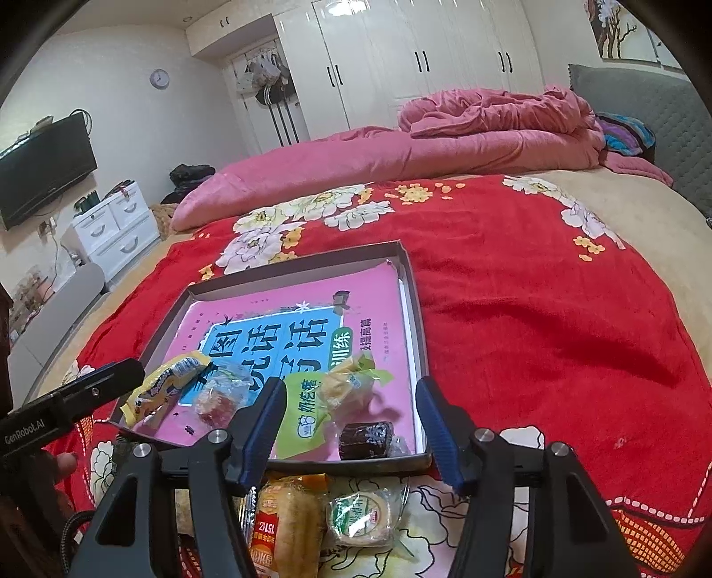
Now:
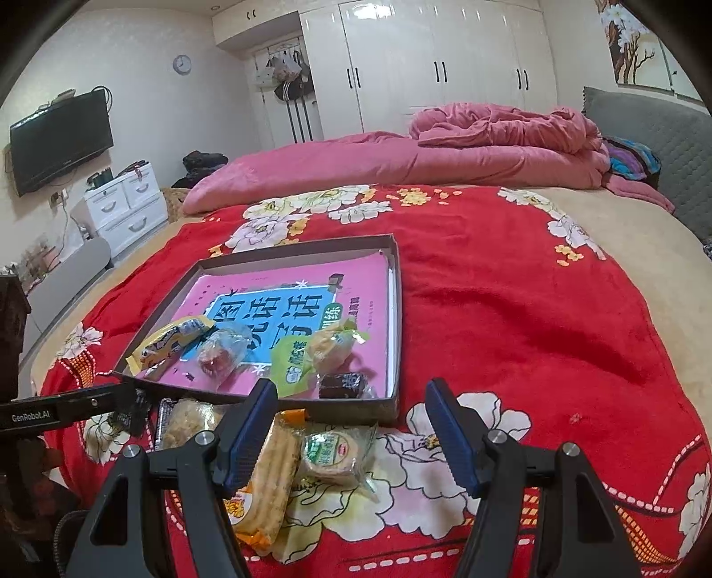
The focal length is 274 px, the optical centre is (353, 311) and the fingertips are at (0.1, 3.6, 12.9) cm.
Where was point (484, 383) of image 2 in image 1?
[522, 411]
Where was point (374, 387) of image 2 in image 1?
[402, 437]
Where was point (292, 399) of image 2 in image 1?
[308, 461]
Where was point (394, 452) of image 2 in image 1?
[431, 509]
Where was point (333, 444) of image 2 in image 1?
[362, 509]
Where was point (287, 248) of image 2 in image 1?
[283, 265]
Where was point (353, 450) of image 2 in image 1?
[386, 514]
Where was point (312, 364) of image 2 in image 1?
[326, 411]
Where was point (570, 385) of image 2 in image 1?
[608, 400]
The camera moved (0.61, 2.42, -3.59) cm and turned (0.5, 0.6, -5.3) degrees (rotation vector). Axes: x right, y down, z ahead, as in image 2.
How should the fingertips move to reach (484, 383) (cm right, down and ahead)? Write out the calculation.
In image 1: (522, 411)
Lens distortion: too large to triangulate
Depth by eye ≈ 18.0 cm
Right of the camera ≈ 9.6 cm
Down from the camera ≈ 5.3 cm
Offset = (right, down, depth) - fingertips = (9.6, 5.3, 18.0) - (0.1, 3.6, 12.9) = (9.5, 1.7, 5.1) cm
Between the fingers? no
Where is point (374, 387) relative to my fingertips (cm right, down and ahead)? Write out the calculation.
In image 1: (402, 437)
Lens distortion: too large to triangulate
Depth by eye ≈ 18.0 cm
Right of the camera = (x - centre x) * depth / focal length = (374 - 353) * 18.0 / 274 = 1.4 cm
Down from the camera = (y - centre y) * depth / focal length = (387 - 311) * 18.0 / 274 = 5.0 cm
Offset = (right, down, depth) - fingertips = (1.4, 5.0, 18.0) - (0.1, 3.6, 12.9) = (1.3, 1.4, 5.1) cm
Between the fingers? no
